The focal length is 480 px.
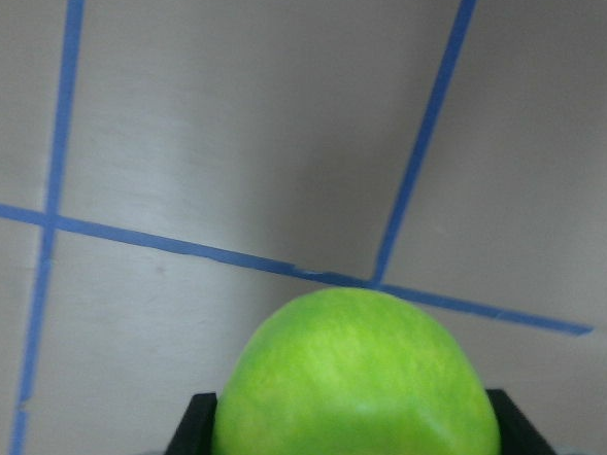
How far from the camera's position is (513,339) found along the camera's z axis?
0.386 m

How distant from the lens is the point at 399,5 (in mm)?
311

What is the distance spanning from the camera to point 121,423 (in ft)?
1.268

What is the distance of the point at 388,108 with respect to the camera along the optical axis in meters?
0.329

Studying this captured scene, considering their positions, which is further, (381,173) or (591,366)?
(591,366)

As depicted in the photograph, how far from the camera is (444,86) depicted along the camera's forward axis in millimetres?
327

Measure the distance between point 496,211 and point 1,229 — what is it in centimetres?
35.6

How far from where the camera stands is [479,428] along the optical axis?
4.74 inches

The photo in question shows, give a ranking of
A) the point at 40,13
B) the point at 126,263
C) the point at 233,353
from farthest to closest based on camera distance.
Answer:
the point at 233,353
the point at 126,263
the point at 40,13

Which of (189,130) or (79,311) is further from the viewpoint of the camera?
(79,311)

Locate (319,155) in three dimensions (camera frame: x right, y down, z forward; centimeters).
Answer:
(1.2, -5.0, 33.5)

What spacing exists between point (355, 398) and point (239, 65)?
0.845 feet

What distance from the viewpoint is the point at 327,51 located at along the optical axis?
316mm

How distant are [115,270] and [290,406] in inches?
10.64

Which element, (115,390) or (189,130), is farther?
(115,390)

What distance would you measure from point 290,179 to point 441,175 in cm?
10.9

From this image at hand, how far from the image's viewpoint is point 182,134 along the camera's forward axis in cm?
32.5

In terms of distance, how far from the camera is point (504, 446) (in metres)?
0.127

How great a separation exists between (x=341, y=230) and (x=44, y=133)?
0.212 m

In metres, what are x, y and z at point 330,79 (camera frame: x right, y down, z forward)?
(0.018, -0.099, 0.321)

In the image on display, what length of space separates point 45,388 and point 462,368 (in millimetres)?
356

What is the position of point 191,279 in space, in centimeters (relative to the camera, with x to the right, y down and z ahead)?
(-8.3, 3.9, 35.5)

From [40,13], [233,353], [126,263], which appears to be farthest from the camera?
[233,353]
